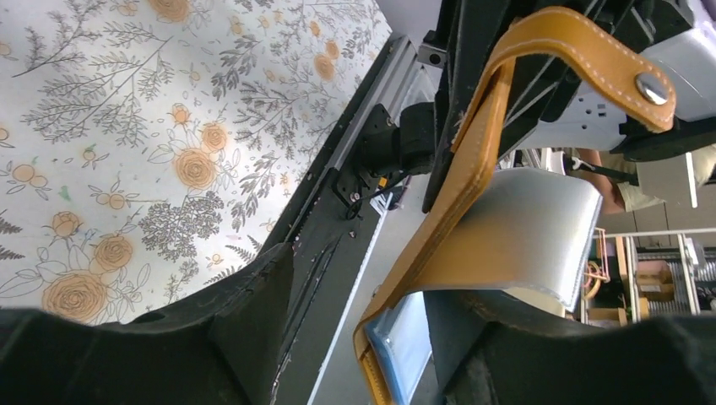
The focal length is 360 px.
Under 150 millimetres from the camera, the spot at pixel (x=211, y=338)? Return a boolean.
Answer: True
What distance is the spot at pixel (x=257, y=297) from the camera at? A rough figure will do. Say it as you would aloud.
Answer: Ninety-eight millimetres.
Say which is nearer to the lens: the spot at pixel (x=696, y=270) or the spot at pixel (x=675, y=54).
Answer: The spot at pixel (x=675, y=54).
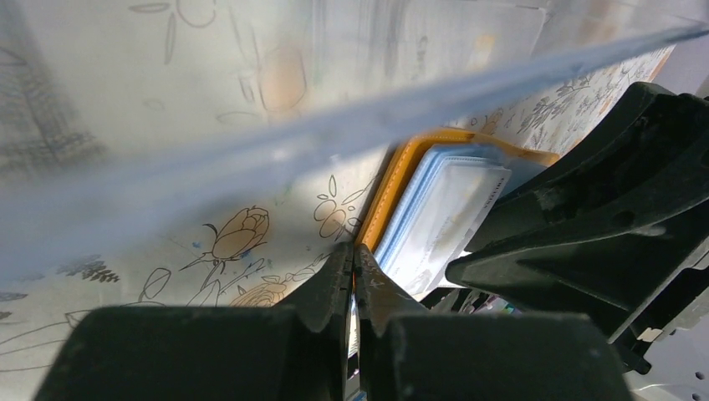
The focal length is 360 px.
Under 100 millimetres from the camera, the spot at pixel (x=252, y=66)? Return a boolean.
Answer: True
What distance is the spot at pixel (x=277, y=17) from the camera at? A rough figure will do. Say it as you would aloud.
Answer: Seventy-six millimetres.
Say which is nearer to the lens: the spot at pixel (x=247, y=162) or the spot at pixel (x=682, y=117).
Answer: The spot at pixel (x=247, y=162).
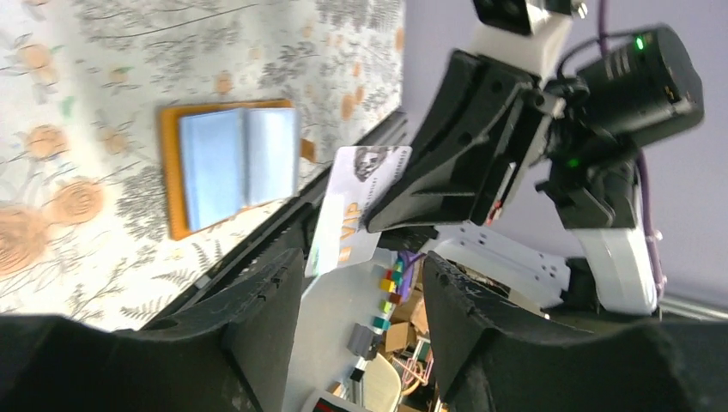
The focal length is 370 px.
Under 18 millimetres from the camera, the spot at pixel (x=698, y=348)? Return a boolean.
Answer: False
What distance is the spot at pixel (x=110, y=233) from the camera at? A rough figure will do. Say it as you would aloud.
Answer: Two hundred forty-seven millimetres.
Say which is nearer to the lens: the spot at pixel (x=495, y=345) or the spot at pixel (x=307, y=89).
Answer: The spot at pixel (x=495, y=345).
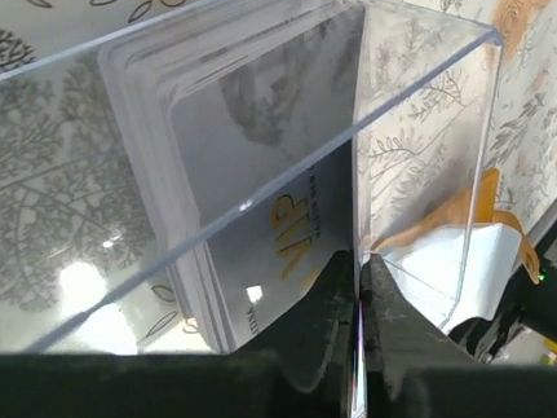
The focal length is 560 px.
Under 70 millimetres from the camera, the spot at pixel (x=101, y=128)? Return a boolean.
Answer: False
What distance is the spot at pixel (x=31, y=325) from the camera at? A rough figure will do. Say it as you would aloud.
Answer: One hundred thirty-nine millimetres.
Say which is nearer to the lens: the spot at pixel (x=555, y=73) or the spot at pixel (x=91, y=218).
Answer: The spot at pixel (x=91, y=218).
